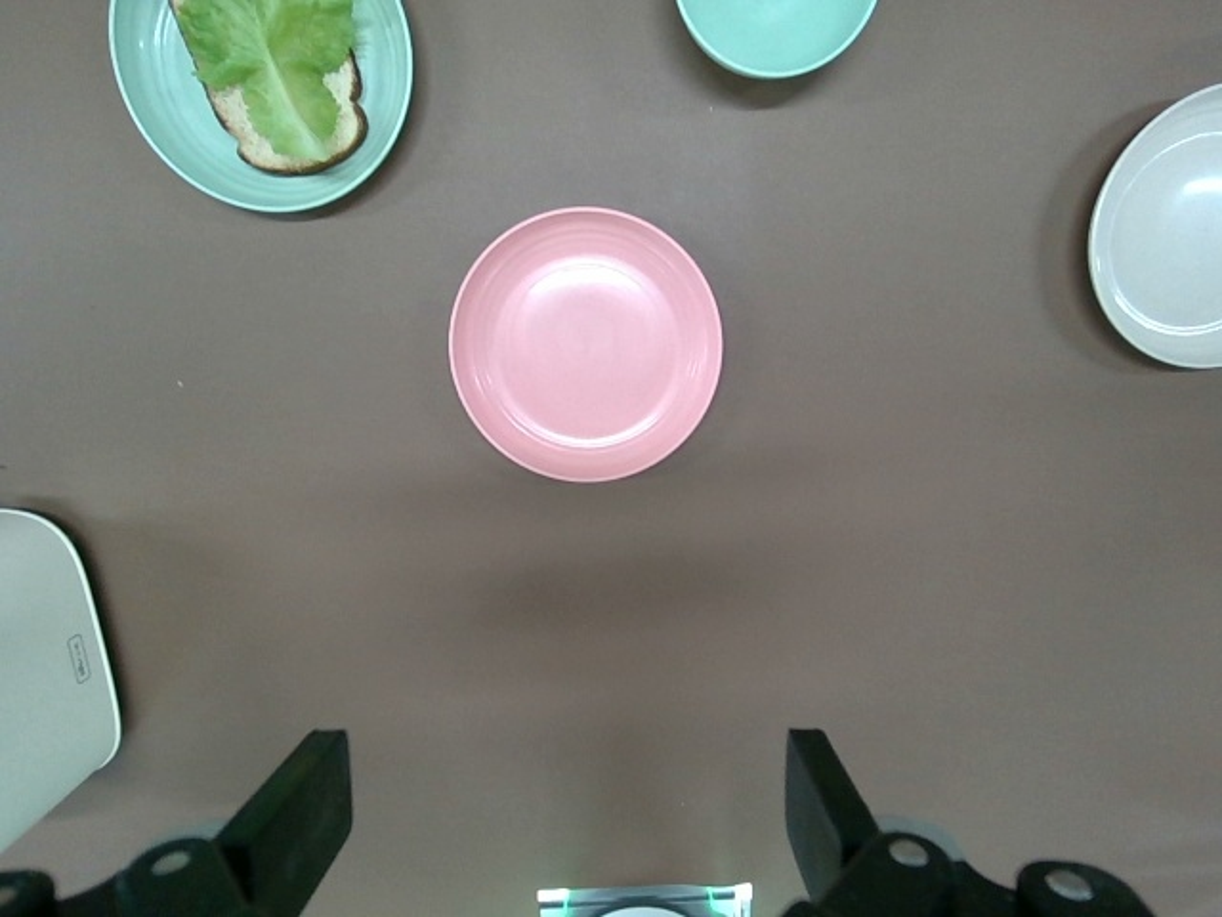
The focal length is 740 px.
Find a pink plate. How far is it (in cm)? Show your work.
Location: (589, 344)
Edges: (449, 345), (722, 345)
Size in pixels = 722 - 449 = 273 px
Real size ~ 19.8 cm
Depth = focal length * real size / size in pixels = 740 * 19.8 / 273 = 53.7 cm
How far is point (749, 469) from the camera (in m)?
0.582
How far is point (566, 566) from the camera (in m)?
0.598
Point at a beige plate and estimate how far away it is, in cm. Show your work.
Location: (1165, 230)
Edges: (1154, 119), (1154, 358)
Size in pixels = 358 - 119 = 239 px
Real size ~ 16.6 cm
Depth = focal length * real size / size in pixels = 740 * 16.6 / 239 = 51.4 cm
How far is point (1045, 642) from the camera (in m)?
0.616
